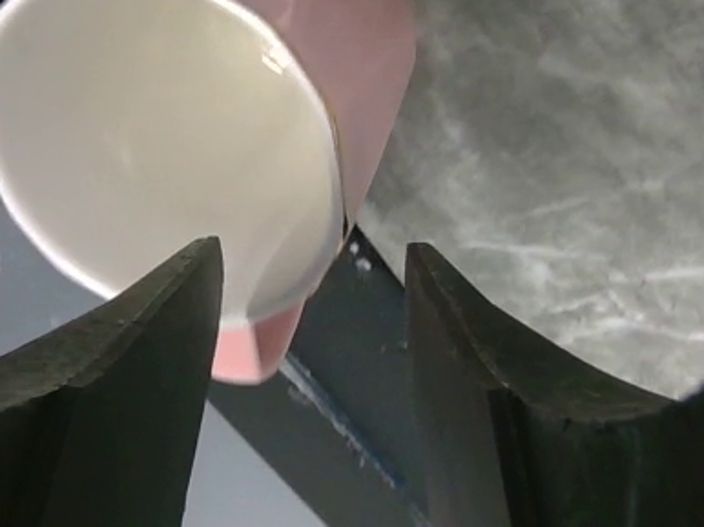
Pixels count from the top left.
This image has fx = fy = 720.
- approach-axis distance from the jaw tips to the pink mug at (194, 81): 5 cm
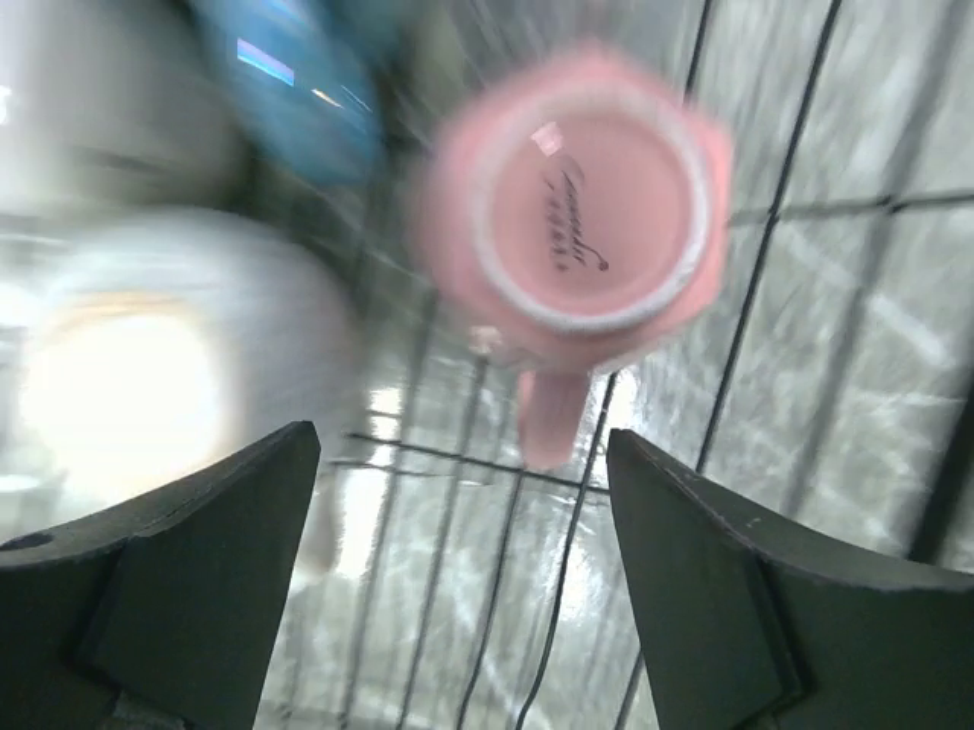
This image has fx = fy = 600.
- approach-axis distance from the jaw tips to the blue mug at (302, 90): 5 cm
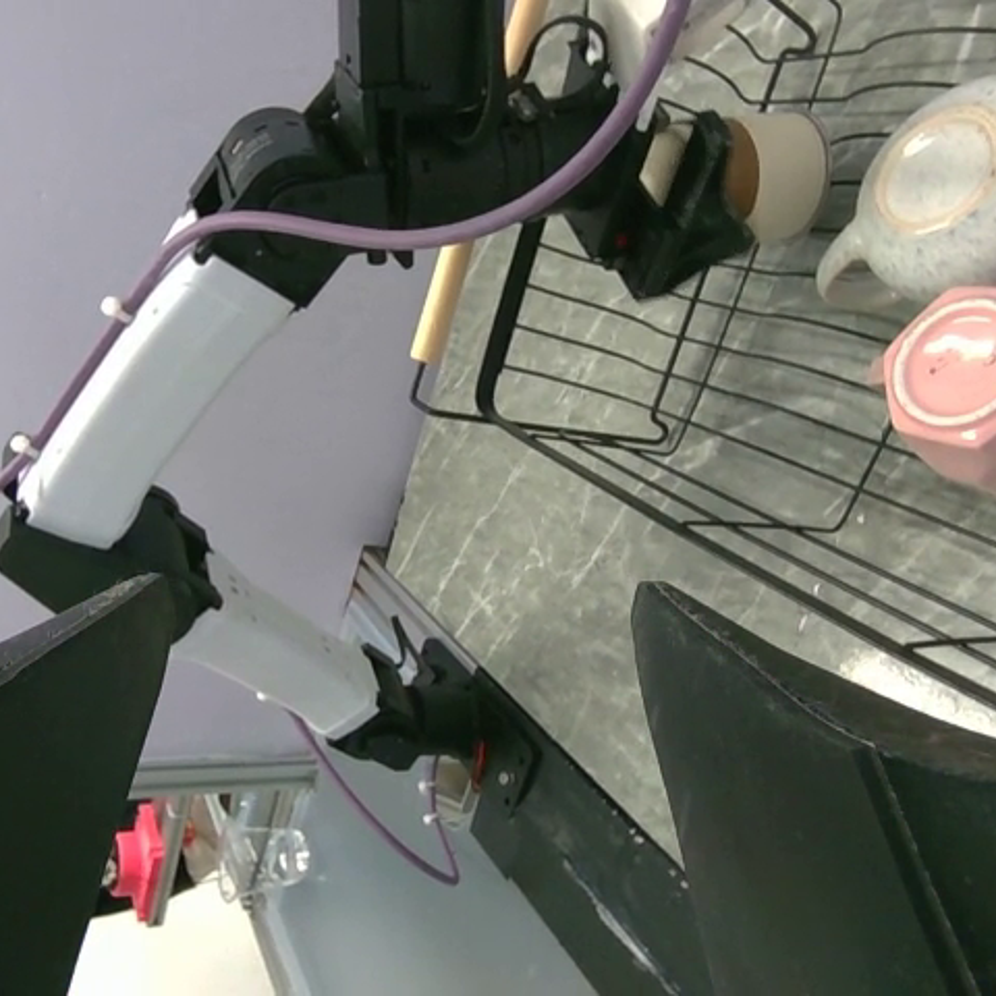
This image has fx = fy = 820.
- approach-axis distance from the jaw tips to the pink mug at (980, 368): 14 cm
